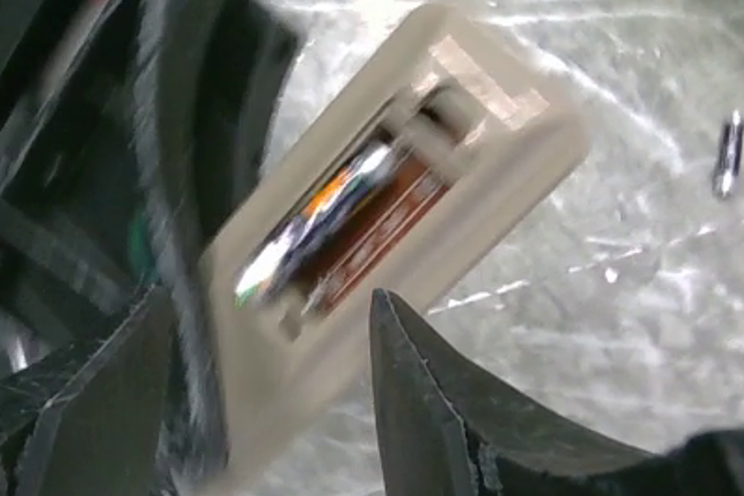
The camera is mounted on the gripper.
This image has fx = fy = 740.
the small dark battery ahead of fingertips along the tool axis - 0.185 meters
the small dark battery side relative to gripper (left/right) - Right
